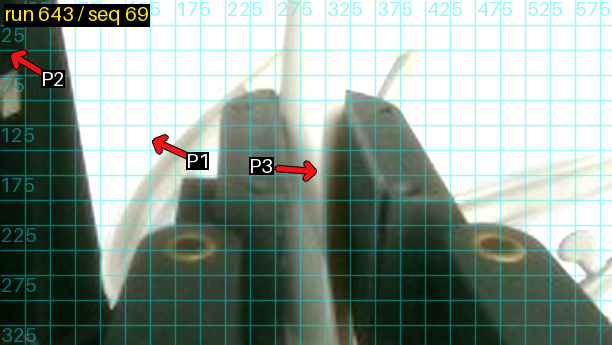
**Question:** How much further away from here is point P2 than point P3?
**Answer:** Point P2 sits 16.8 cm further back.

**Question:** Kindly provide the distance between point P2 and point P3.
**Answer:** I'd say 21.5 cm.

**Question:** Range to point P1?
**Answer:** Roughly 19.4 cm from the viewpoint.

